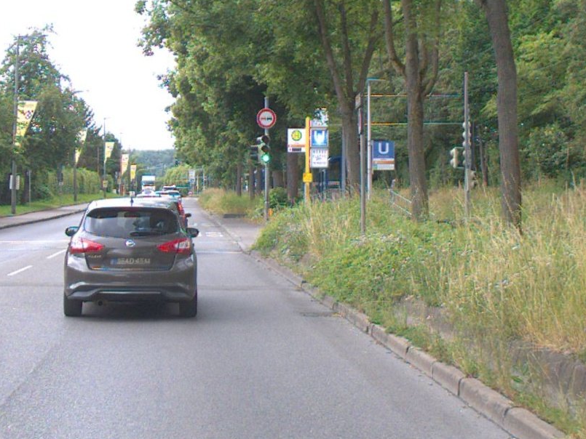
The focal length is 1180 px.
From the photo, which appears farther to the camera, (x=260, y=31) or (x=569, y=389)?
(x=260, y=31)

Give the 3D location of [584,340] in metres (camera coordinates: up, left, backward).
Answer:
(-0.83, -2.09, -8.63)

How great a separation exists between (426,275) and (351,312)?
83.1 inches

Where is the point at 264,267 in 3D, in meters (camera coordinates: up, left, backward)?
(-1.02, 0.65, -26.56)

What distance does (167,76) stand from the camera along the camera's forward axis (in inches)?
2639

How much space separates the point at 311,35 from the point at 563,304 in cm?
2345

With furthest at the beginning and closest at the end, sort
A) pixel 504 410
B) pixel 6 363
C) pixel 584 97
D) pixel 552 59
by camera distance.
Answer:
pixel 552 59 > pixel 584 97 > pixel 6 363 > pixel 504 410

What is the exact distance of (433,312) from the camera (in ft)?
43.0

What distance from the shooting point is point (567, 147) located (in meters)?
61.6

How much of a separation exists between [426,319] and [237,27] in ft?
64.8

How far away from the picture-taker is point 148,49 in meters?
31.4

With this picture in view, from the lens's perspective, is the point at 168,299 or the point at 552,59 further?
the point at 552,59

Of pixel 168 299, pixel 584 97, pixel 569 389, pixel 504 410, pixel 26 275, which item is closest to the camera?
pixel 569 389

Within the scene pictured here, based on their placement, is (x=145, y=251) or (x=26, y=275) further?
(x=26, y=275)

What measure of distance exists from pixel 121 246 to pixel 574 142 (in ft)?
163

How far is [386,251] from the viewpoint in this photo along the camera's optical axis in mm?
16239

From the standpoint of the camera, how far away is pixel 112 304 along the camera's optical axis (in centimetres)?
1486

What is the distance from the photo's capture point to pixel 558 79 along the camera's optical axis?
68.1 metres

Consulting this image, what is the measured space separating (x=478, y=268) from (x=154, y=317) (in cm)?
560

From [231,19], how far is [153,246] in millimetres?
16633

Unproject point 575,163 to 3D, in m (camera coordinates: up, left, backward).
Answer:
(2.78, -14.43, -61.40)

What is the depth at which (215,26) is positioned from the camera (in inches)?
1210

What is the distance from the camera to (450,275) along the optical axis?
524 inches
